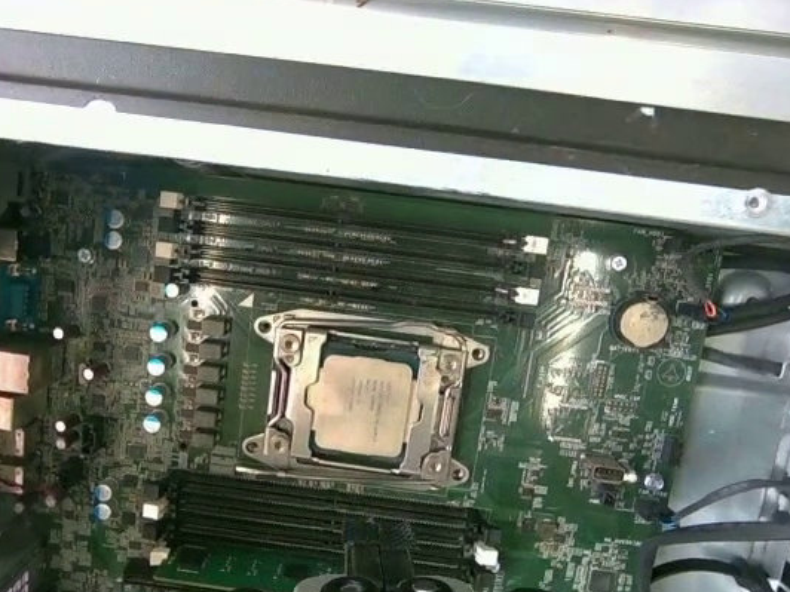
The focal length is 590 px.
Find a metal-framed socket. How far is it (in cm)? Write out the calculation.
Location: (288, 404)
Opposite edges: (270, 390), (459, 409)
Span in the image = √((459 - 270)² + (409 - 390)²) = 190 px
True span ≈ 8.4 cm
Distance = focal length · true span / span in the image = 590 · 8.4 / 190 = 26.1 cm
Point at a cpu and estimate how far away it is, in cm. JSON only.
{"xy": [367, 407], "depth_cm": 25.8}
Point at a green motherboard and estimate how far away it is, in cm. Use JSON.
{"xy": [581, 404], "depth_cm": 26.3}
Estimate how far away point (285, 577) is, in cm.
26.0
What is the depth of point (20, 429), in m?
0.26
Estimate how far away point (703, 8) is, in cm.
25.6
